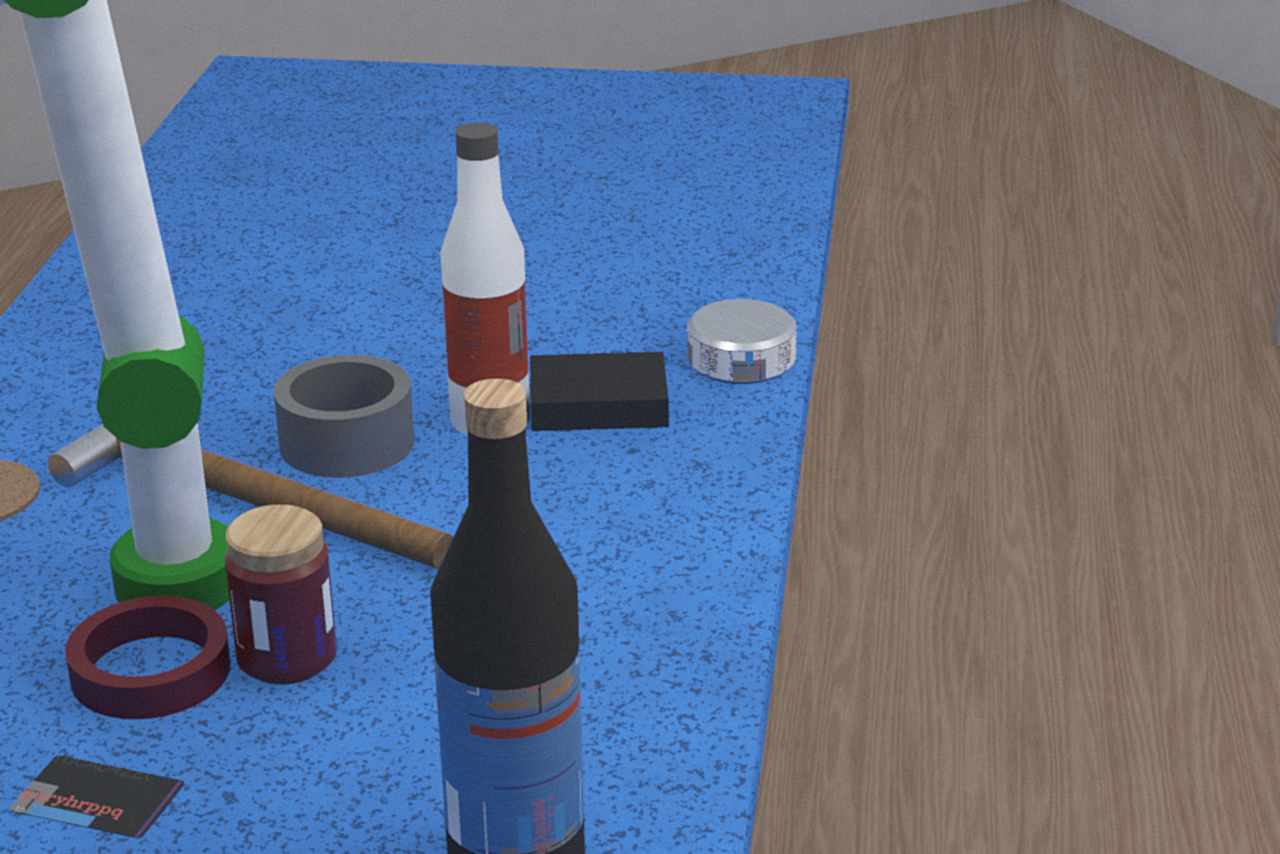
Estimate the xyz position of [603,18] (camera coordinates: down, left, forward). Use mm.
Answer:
(-776, 69, 4312)

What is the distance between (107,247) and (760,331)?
0.569m

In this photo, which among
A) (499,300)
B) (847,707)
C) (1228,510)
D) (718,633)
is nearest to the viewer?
(718,633)

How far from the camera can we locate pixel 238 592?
4.528ft

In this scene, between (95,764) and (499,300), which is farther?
(499,300)

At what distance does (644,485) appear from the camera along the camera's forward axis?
1.617 m

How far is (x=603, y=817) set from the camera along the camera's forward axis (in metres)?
1.297

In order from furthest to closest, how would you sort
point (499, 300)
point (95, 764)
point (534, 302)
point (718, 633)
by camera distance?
1. point (534, 302)
2. point (499, 300)
3. point (718, 633)
4. point (95, 764)

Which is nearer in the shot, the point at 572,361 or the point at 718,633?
the point at 718,633

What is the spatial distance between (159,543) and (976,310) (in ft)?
7.248

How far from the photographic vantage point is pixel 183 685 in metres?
1.381

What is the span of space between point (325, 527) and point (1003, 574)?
1.462 metres

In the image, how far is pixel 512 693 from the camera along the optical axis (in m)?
1.152

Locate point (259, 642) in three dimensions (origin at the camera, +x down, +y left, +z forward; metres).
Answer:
(0.132, 0.233, 1.391)

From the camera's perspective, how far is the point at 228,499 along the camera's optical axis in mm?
1606

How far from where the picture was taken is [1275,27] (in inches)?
164.00

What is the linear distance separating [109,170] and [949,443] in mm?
1957

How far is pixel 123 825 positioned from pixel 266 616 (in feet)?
0.513

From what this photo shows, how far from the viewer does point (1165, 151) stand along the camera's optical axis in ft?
13.238

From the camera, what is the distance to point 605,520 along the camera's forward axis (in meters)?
1.577

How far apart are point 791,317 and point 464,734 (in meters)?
0.680

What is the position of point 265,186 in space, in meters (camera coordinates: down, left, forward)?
(-0.221, 0.345, 2.090)
